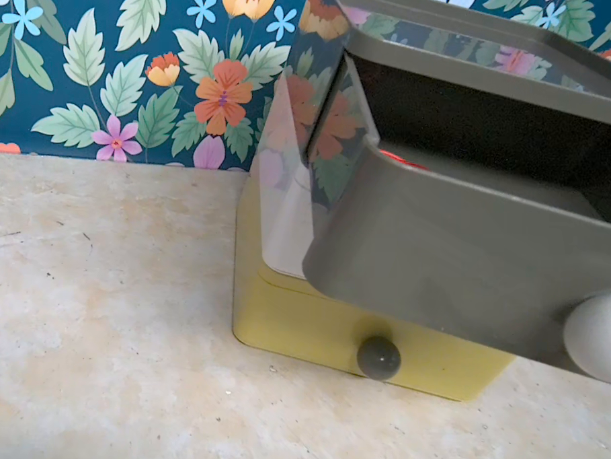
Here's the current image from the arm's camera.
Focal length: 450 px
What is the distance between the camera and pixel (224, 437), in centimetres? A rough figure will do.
29 cm
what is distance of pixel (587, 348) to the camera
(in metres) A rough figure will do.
0.19 m
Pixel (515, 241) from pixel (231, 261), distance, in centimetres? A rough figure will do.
29 cm
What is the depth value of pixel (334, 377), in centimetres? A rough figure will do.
37 cm
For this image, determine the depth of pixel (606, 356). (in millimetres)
184 mm
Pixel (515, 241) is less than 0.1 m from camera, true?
No
